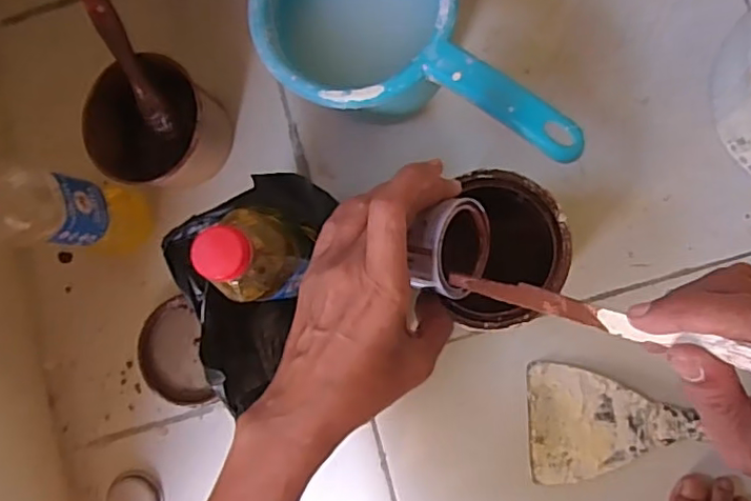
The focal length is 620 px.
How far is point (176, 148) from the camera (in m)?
0.485
